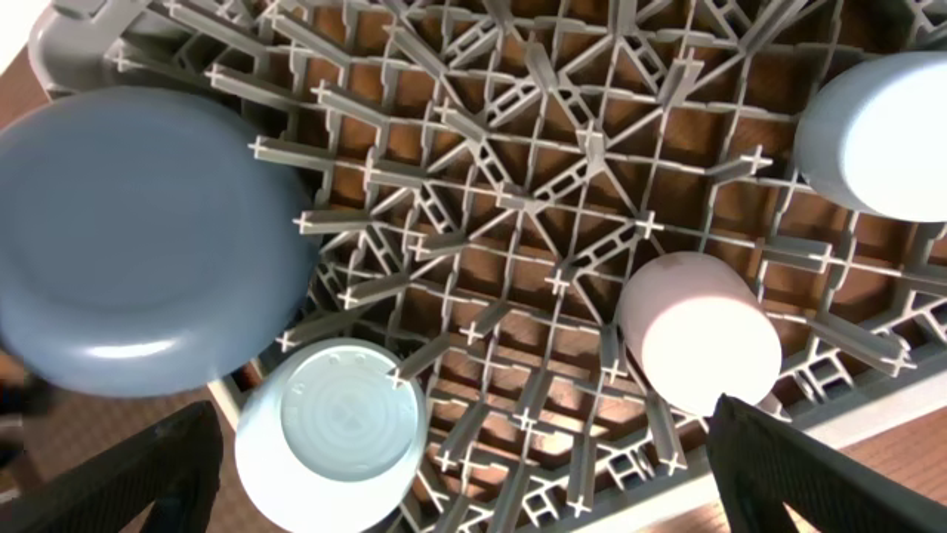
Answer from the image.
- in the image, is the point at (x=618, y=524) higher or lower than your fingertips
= lower
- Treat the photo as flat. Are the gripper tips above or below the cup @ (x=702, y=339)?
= below
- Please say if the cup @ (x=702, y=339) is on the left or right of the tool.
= right
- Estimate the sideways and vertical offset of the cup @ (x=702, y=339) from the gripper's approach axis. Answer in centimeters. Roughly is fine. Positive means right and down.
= 10, 5
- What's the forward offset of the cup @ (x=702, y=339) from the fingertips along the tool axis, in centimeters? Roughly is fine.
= 11
